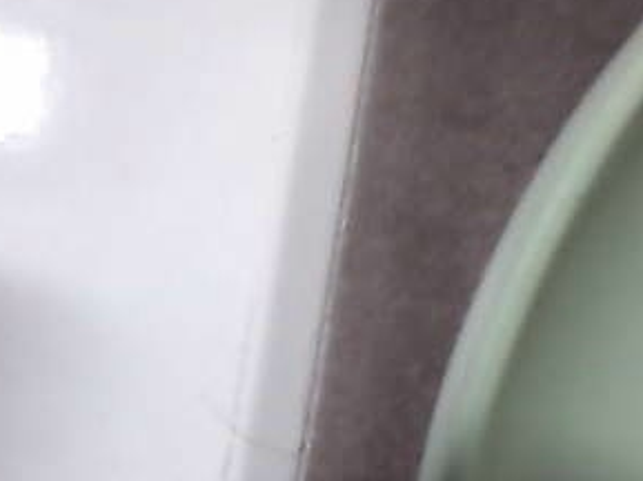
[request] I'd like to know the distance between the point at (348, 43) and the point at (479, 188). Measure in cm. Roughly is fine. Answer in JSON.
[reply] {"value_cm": 4}
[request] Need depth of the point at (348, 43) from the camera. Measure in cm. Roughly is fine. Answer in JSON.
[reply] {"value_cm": 24}
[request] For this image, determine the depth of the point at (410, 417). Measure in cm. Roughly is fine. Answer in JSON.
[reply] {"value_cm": 23}
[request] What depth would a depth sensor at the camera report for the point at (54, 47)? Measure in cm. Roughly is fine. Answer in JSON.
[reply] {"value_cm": 23}
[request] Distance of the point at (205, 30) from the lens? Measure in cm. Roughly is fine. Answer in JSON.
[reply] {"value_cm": 23}
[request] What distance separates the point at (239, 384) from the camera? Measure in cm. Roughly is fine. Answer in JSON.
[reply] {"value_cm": 23}
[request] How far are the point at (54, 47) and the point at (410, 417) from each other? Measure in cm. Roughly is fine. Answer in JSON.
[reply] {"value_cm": 11}
